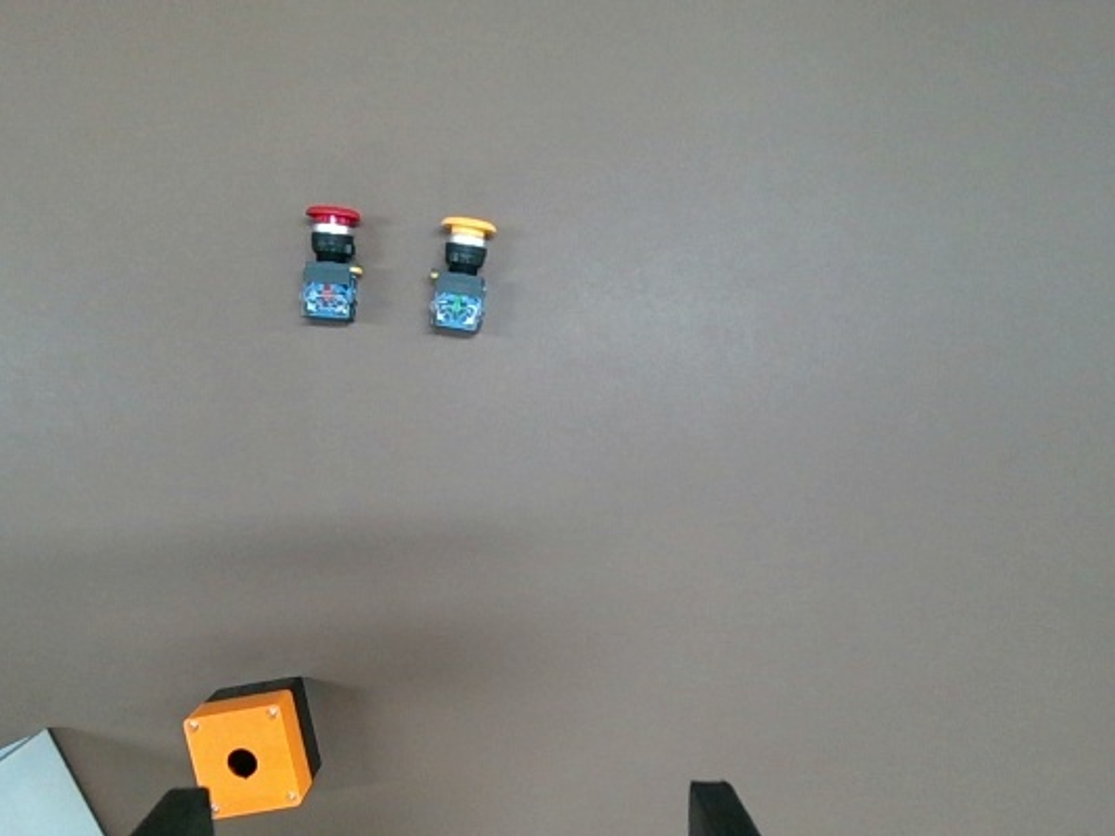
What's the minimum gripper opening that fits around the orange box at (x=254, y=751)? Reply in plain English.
Width-wise, the orange box at (x=254, y=751) comes in at 8.8 centimeters.

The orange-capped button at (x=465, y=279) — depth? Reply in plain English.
Along the camera's viewing axis, the orange-capped button at (x=465, y=279) is 56.9 centimeters out.

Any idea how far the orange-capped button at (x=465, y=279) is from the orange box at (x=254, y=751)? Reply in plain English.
From the orange-capped button at (x=465, y=279) to the orange box at (x=254, y=751) it is 36.7 centimeters.

